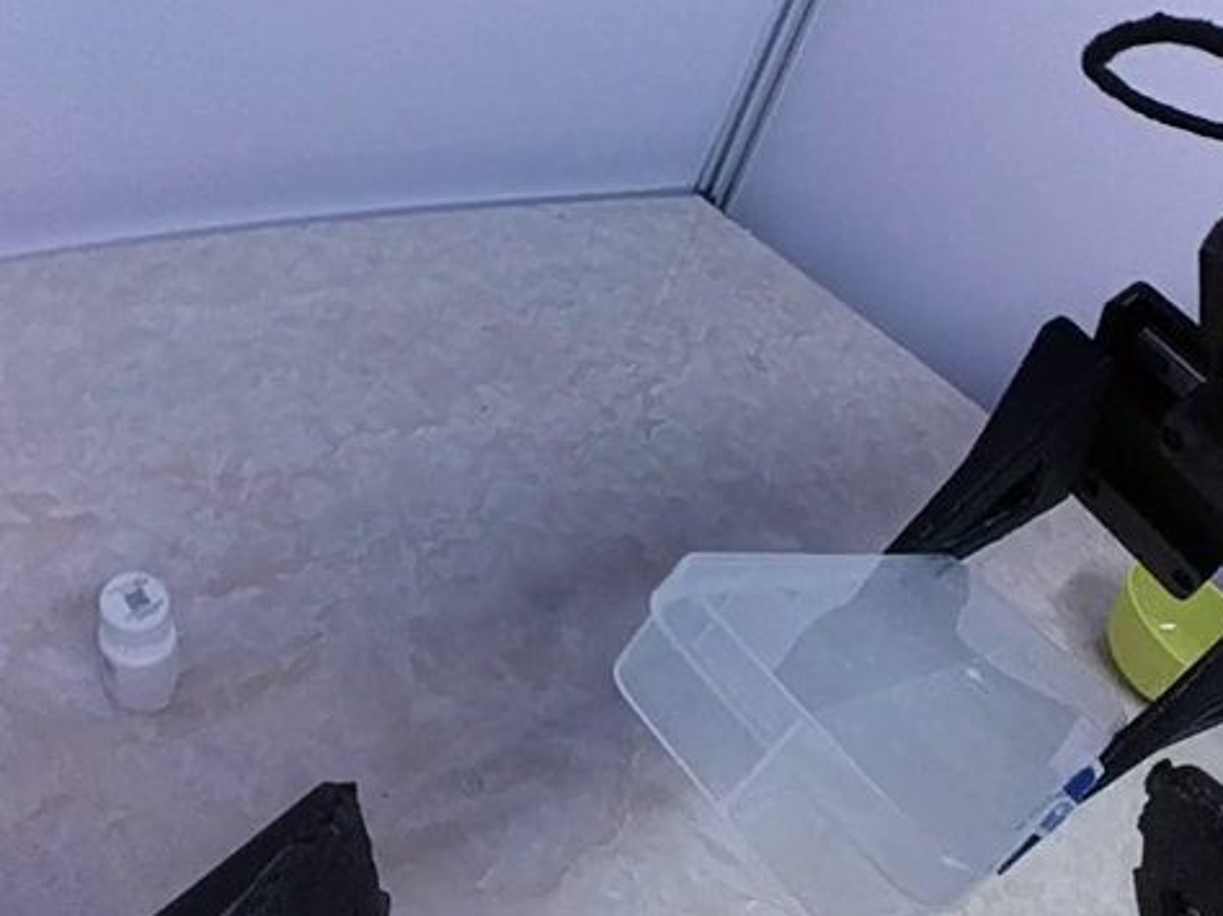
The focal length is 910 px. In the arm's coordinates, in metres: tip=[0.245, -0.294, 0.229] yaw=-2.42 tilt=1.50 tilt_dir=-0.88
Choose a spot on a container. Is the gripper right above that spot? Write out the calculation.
Container: at (873, 713)
Spot straight below the gripper: below the picture
Gap right in the picture ≈ 0.023 m
Gap up in the picture ≈ 0.032 m
Picture right, in the arm's axes = (cos(yaw), sin(yaw)) = (cos(-2.42), sin(-2.42)) = (-0.751, -0.661)
Picture up, in the arm's axes = (-sin(yaw), cos(yaw)) = (0.661, -0.751)
Move = gap right · picture right + gap up · picture up = 0.023 · (-0.751, -0.661) + 0.032 · (0.661, -0.751) = (0.004, -0.039) m
New position = tip + move = (0.245, -0.294) + (0.004, -0.039) = (0.249, -0.333) m
Distance to move = √(0.004² + (-0.039)²) = 0.039 m
Lined up (within 0.02 m)? 0.039 ≥ 0.02, so no
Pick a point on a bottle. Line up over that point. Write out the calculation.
Bottle: at (138, 641)
Spot straight below the gripper: below the picture
Gap right in the picture ≈ -0.148 m
Gap up in the picture ≈ 0.117 m
Picture right, in the arm's axes = (cos(yaw), sin(yaw)) = (cos(-2.42), sin(-2.42)) = (-0.751, -0.661)
Picture up, in the arm's axes = (-sin(yaw), cos(yaw)) = (0.661, -0.751)
Move = gap right · picture right + gap up · picture up = -0.148 · (-0.751, -0.661) + 0.117 · (0.661, -0.751) = (0.188, 0.010) m
New position = tip + move = (0.245, -0.294) + (0.188, 0.010) = (0.433, -0.284) m
Distance to move = √(0.188² + 0.010²) = 0.188 m
Lined up before the move (within 0.02 m)? 0.188 ≥ 0.02, so no
